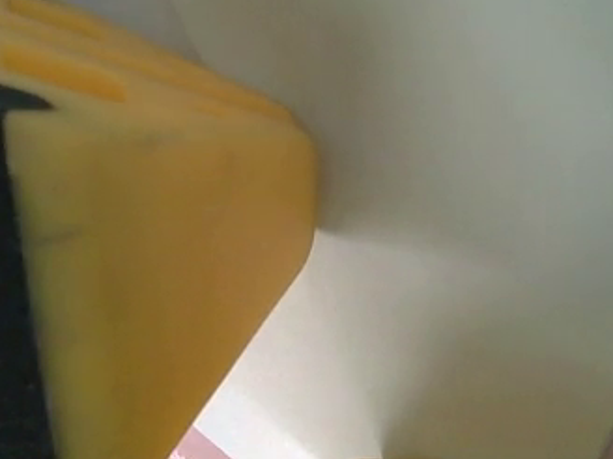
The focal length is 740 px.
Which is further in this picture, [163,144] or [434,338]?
[434,338]

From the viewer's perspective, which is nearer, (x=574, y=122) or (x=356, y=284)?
(x=574, y=122)

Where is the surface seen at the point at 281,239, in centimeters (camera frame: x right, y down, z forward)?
(-0.2, 0.1, 7.8)

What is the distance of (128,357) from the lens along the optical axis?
5.6 cm

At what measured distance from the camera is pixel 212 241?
64mm

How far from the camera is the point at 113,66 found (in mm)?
71

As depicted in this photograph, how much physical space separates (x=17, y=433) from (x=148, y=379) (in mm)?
11

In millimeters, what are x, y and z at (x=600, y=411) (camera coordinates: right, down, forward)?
(29, 18, 70)

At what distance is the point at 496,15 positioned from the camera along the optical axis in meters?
0.065

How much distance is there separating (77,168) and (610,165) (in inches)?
1.71

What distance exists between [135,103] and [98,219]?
1.3cm

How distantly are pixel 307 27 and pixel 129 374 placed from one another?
0.042 metres

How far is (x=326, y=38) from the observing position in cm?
7.8

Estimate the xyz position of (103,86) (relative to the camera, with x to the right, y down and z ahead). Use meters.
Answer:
(-0.017, -0.012, 0.063)

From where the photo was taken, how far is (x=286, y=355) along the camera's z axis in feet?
0.324

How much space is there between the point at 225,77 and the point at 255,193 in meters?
0.025

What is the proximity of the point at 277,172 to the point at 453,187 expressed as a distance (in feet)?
0.058

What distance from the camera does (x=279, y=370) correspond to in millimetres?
101

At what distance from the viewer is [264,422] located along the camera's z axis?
10.6cm

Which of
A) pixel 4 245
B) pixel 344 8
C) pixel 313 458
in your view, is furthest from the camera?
pixel 313 458

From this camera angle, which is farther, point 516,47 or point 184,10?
point 184,10

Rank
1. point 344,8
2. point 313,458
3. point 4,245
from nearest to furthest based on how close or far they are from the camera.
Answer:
point 4,245
point 344,8
point 313,458

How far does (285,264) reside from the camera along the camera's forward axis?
81mm
